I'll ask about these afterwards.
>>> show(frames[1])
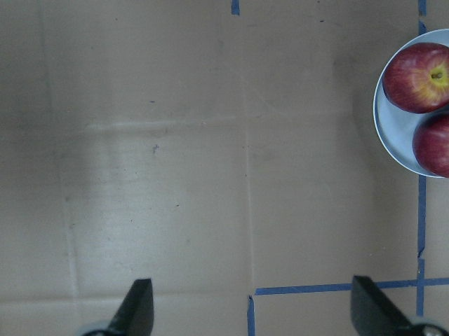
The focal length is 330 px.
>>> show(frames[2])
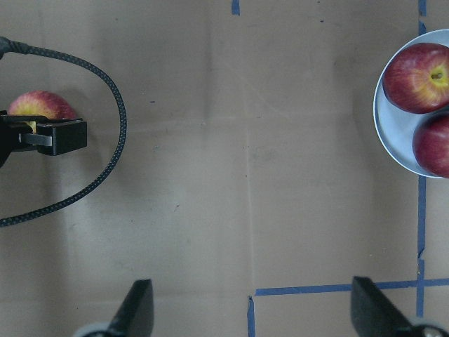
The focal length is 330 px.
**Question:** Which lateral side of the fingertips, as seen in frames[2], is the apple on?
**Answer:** right

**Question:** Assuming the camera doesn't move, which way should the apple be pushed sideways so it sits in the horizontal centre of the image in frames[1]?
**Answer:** left

